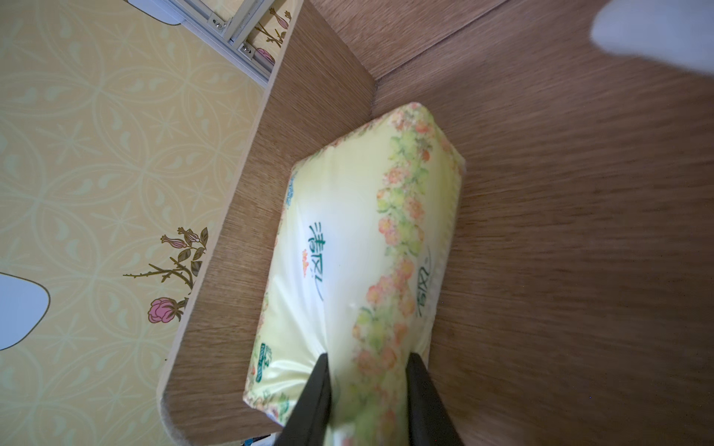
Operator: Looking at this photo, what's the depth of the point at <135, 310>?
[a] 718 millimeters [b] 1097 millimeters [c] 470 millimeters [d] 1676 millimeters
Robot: c
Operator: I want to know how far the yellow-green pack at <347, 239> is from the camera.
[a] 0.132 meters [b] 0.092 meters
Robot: b
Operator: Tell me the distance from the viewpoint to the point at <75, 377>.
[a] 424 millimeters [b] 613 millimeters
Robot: a
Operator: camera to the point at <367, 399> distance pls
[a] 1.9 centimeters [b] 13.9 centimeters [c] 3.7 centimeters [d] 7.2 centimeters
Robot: d
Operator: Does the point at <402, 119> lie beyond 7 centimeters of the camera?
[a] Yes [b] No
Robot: a
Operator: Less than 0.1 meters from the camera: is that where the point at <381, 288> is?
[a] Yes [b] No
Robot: a
